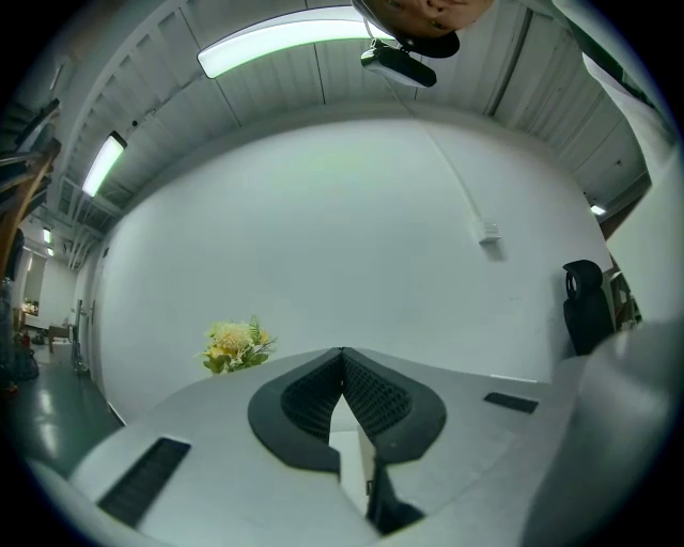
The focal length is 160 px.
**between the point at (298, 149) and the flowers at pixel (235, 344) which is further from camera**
the point at (298, 149)

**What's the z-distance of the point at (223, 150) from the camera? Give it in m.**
approximately 0.851 m

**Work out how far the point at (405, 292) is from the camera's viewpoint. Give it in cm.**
approximately 46.4 cm

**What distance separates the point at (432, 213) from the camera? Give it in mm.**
approximately 524 mm

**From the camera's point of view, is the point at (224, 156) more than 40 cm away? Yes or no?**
yes

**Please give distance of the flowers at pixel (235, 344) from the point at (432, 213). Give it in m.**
approximately 0.687 m

